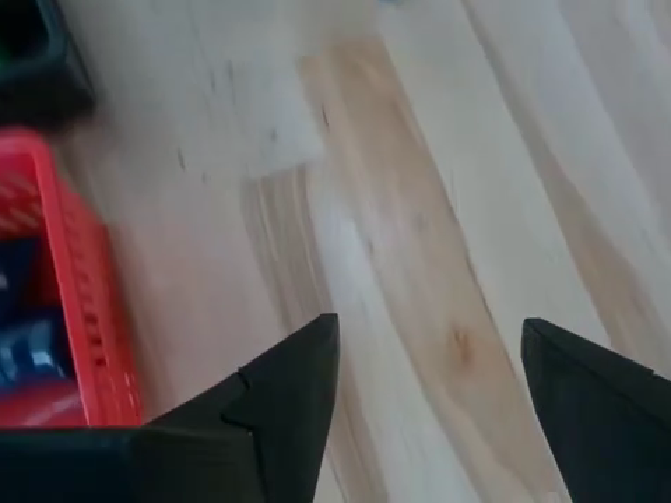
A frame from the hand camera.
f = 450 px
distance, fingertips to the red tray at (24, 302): 15.9 centimetres.
